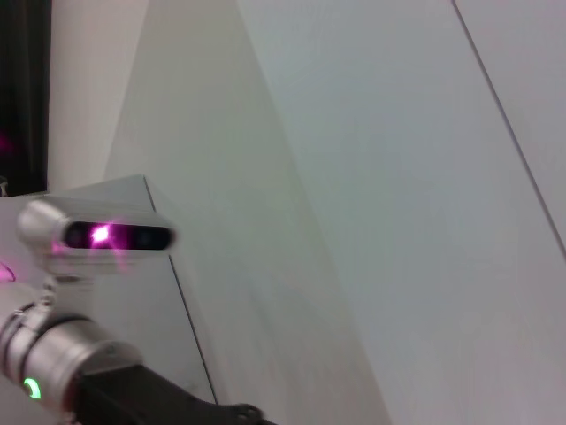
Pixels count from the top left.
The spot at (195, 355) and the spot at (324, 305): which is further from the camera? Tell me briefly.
It's the spot at (195, 355).
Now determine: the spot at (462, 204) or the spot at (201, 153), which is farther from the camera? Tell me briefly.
Probably the spot at (201, 153).
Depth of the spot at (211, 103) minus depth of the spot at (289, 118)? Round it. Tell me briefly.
The spot at (211, 103) is farther by 0.26 m.
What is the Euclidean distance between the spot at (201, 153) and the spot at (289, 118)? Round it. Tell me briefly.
Just about 0.40 m.
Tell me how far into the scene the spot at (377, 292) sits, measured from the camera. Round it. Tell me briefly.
0.72 m, roughly.
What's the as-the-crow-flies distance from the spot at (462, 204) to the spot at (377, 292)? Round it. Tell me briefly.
Just about 0.20 m.
